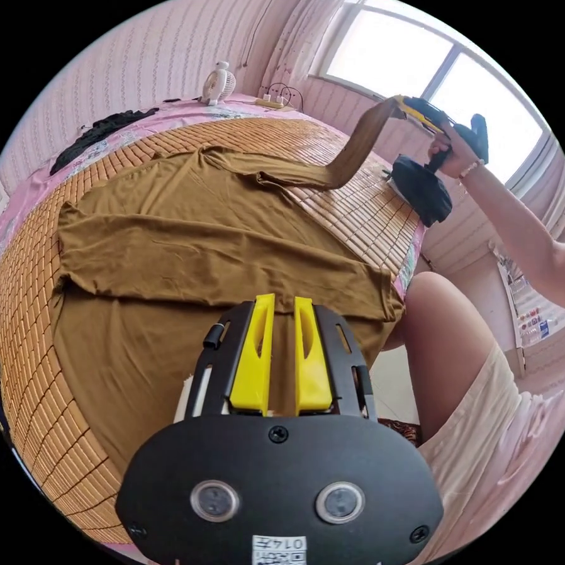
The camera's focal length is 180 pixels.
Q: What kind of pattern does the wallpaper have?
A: The wallpaper has a pattern of vertical stripes.
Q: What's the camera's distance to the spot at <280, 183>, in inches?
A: 15.3 inches
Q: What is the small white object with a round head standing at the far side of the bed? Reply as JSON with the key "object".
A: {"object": "fan"}
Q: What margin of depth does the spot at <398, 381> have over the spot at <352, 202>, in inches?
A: 16.5 inches
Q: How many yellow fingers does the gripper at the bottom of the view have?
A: It has two yellow fingers.
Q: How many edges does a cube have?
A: Twelve edges
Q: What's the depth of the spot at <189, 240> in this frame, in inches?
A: 10.3 inches
